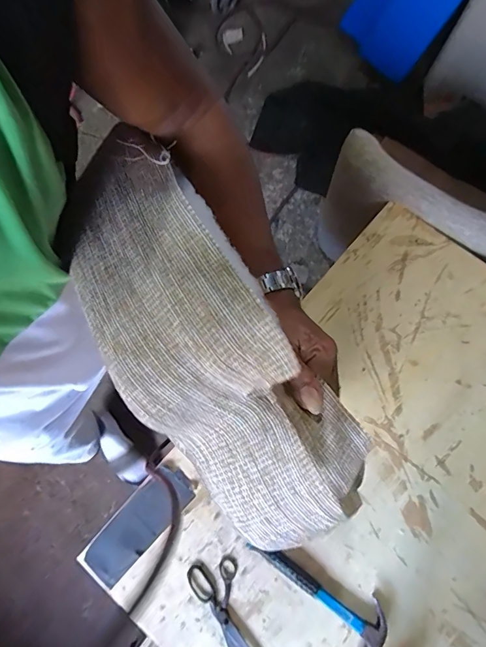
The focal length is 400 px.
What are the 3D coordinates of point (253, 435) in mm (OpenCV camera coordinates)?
(8, 94, 335)

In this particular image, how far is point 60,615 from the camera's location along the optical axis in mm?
1085

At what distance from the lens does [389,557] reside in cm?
70.5

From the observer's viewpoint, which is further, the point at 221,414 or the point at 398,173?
the point at 398,173

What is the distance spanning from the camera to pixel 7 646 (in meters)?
1.073

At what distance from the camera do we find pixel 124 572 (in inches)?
27.40

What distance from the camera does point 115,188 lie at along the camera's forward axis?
38.3cm

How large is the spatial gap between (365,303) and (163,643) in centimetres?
72.2

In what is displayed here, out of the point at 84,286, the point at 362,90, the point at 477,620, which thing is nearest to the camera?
the point at 84,286

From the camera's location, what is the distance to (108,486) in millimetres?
1192

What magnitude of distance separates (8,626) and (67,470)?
0.414m

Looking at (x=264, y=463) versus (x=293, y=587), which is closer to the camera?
(x=264, y=463)

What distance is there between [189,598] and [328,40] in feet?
6.363

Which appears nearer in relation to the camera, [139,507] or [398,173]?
[139,507]

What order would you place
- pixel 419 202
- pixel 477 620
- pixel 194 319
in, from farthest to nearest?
pixel 419 202 > pixel 477 620 > pixel 194 319

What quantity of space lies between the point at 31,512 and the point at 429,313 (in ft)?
3.917

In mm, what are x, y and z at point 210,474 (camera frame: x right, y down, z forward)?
(-28, 133, 350)

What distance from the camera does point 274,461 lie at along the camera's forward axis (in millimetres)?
330

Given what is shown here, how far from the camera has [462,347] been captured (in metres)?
0.813

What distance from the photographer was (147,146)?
1.255ft

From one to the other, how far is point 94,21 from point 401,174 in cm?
80.4

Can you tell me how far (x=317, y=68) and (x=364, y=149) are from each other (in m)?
0.978

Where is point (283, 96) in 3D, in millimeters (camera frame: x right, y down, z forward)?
(158, -894, 1581)
